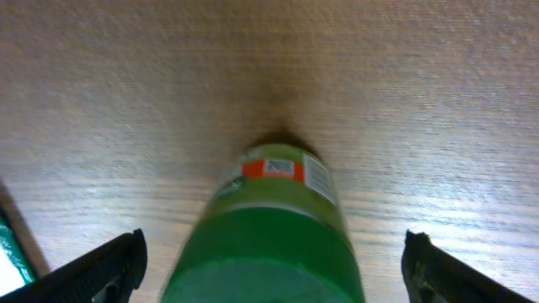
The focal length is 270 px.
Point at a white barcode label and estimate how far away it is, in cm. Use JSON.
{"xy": [280, 167], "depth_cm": 11.5}
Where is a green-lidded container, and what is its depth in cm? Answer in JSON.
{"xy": [268, 252], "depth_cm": 7.3}
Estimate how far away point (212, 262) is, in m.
0.07
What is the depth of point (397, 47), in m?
0.12
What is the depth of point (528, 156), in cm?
13.4
